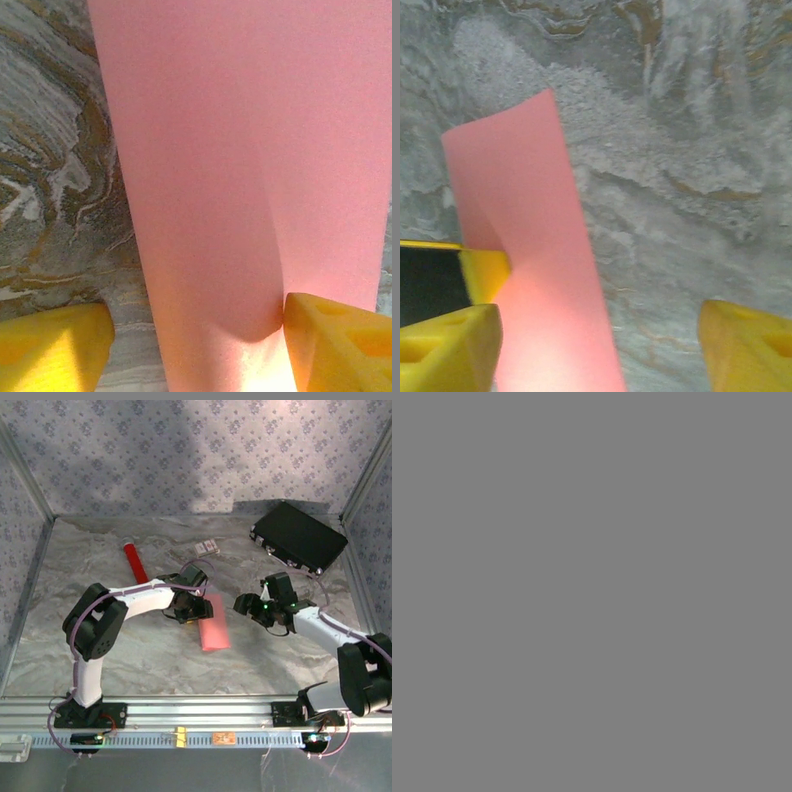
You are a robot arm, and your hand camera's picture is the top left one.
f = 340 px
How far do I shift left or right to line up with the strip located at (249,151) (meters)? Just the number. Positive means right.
0.015
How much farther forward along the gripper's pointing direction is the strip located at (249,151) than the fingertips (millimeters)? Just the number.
12
